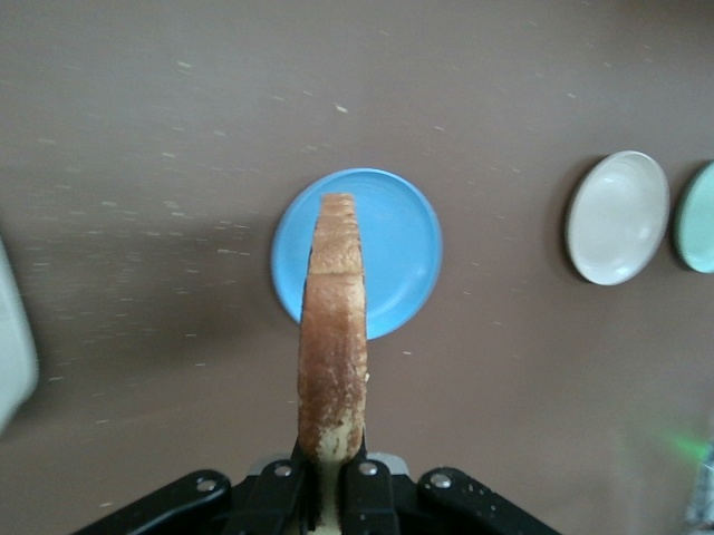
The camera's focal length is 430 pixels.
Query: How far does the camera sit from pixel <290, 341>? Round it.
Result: About 50 centimeters.
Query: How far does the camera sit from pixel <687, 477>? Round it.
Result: About 94 centimeters.
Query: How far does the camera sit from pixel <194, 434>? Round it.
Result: About 48 centimeters.
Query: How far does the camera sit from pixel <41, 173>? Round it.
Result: About 37 centimeters.
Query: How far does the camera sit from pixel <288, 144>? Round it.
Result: About 45 centimeters.
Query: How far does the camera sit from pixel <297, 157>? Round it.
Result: About 45 centimeters.
